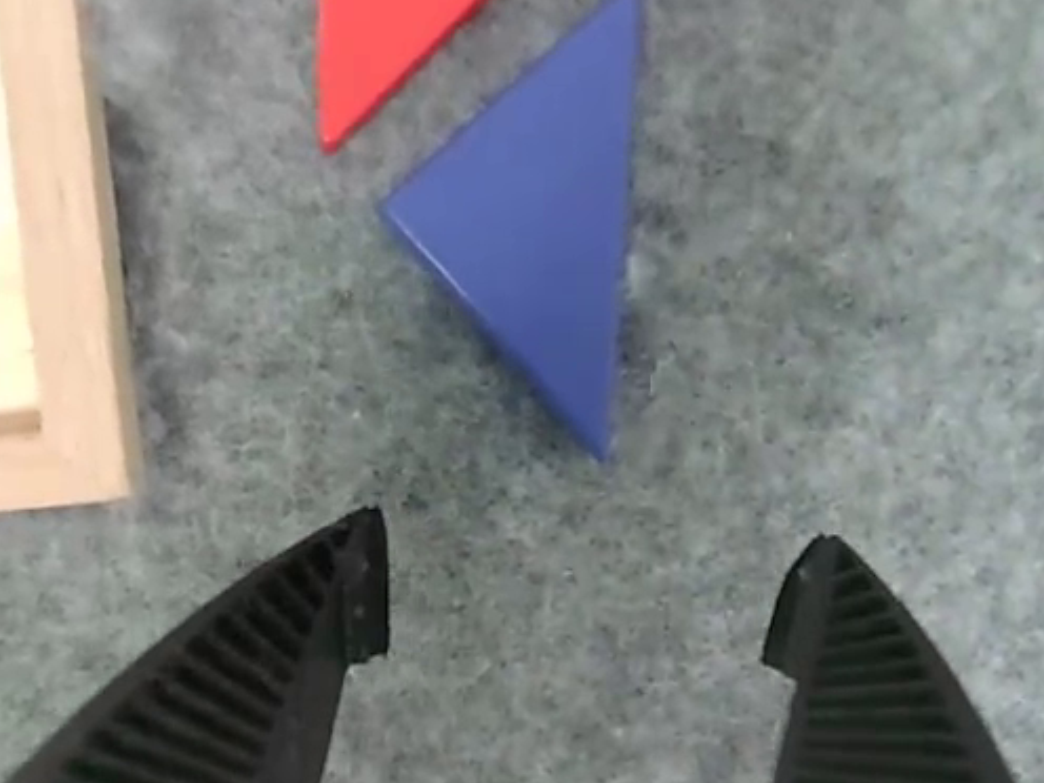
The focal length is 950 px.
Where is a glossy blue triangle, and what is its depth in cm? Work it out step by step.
Pixel: (514, 213)
Endpoints: (384, 201), (625, 219)
Span in pixels = √((625 − 384)² + (219 − 201)²) = 242 px
True span ≈ 3.4 cm
Distance = focal length × true span / span in pixels = 950 × 3.4 / 242 = 13.3 cm
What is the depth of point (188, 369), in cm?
13.6
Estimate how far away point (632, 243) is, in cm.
14.1
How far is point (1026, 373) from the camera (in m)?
0.150
